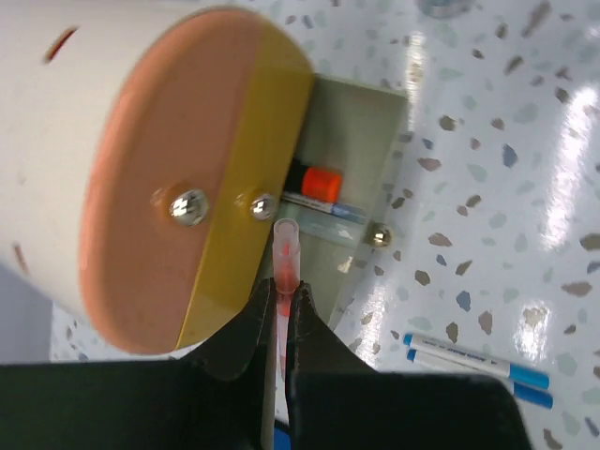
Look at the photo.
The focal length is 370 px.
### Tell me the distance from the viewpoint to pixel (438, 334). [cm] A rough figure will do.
35

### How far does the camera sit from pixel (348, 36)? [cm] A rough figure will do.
36

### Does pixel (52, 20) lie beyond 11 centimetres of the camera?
Yes

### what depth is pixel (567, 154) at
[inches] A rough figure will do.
12

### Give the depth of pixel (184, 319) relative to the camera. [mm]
232

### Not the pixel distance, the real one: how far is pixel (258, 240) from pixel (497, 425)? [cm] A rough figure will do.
25

